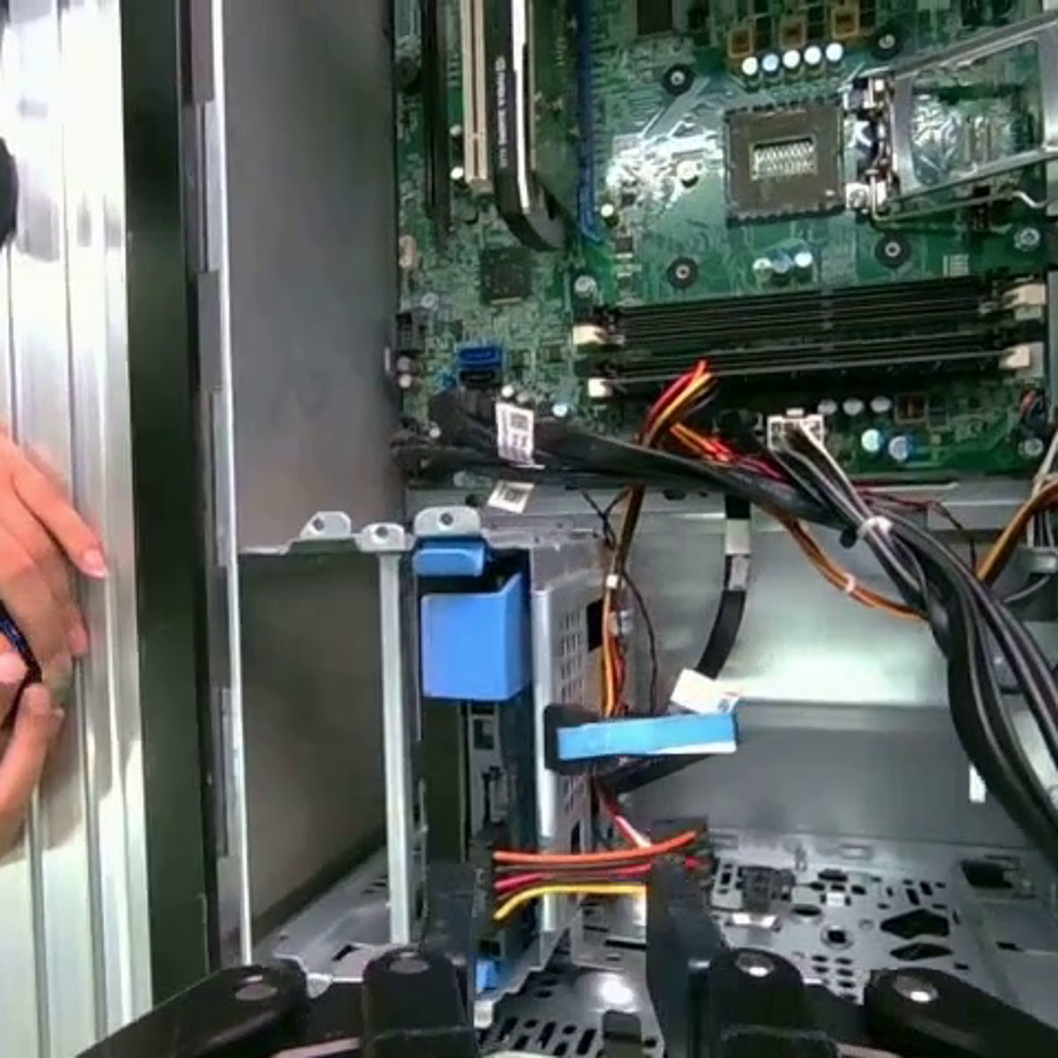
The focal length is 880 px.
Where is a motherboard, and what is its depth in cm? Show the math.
Pixel: (649, 188)
Edge pixels: (400, 238), (1054, 238)
Span in pixels = 1054 - 400 = 654 px
Physical span: about 24.2 cm
Depth = focal length * physical span / span in pixels = 880 * 24.2 / 654 = 32.6 cm
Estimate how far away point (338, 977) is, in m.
0.229
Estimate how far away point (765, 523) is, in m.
0.345
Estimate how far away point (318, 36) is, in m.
0.315
